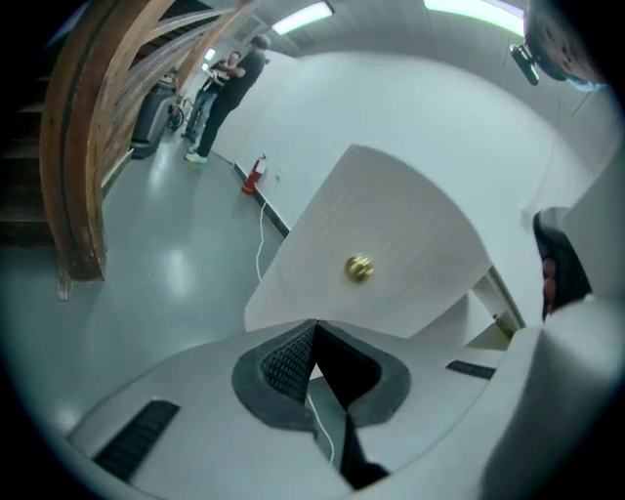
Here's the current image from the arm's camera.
measured depth of point [237, 263]:
0.8 m
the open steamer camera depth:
not in frame
d_depth(the red extinguisher @ [255, 177], point [256, 269]):
0.6 m
